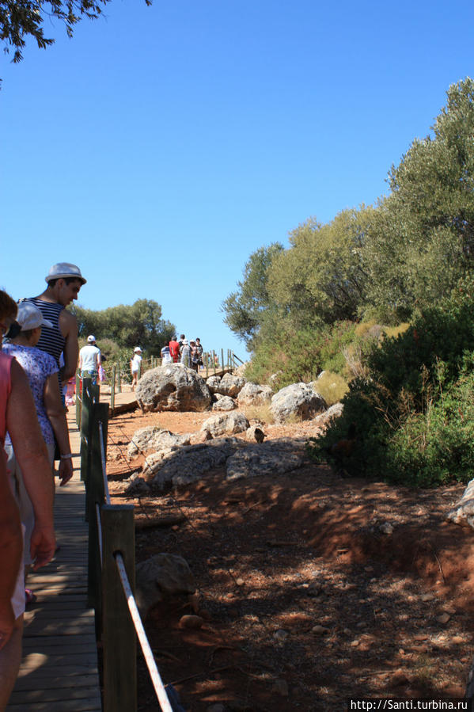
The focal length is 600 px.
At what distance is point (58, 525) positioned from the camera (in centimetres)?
530

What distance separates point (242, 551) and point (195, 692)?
2.66 meters

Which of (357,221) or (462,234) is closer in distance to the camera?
(462,234)

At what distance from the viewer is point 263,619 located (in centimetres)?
478

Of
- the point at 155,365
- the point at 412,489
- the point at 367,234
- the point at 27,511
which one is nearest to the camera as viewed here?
the point at 27,511

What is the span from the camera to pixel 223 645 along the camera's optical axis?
4.20 metres

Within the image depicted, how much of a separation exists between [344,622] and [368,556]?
39.1 inches

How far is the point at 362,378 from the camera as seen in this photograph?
8.56m

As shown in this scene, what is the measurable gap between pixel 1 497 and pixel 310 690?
9.92ft

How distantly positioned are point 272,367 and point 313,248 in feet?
41.3

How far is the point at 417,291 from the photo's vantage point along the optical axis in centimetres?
1945

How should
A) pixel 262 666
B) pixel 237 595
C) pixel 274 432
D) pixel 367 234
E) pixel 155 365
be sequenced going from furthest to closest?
pixel 155 365, pixel 367 234, pixel 274 432, pixel 237 595, pixel 262 666

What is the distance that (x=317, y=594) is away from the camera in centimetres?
520

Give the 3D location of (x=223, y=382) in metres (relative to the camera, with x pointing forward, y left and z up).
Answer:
(22.80, 0.51, -1.00)

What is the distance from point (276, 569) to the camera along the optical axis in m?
5.71

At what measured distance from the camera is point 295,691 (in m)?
3.72

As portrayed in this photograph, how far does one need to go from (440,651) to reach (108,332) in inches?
2058

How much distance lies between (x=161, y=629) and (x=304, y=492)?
9.51ft

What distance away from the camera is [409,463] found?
6.82 metres

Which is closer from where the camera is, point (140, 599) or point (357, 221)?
point (140, 599)

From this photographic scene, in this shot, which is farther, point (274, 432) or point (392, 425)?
point (274, 432)

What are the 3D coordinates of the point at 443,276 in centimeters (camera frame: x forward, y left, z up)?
(1867, -647, 248)

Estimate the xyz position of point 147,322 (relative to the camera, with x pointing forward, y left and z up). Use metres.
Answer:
(56.50, 8.48, 3.15)
